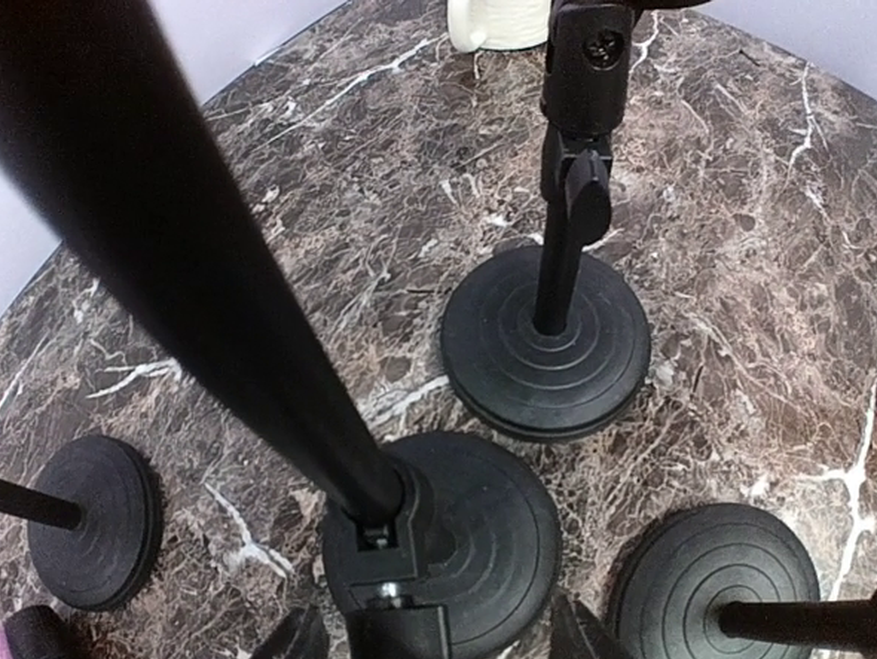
Hauling the cream mug at [479, 23] over to the pole at [17, 506], which side of the cream mug at [479, 23] is the leading side, right or left? Answer in JSON.
=> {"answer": "left"}
False or true: from the camera, it is false that the cream mug at [479, 23] is right of the pole at [17, 506]? Answer in JSON.
=> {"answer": "false"}
With only the camera's flash lighting them and equally reflective surfaces, which should I tell someone will look dimmer, the cream mug at [479, 23] or the pole at [17, 506]? Answer in JSON.
=> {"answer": "the cream mug"}
Would the cream mug at [479, 23] take up less of the picture if it were relocated to the pole at [17, 506]'s position? Answer in JSON.
=> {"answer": "no"}
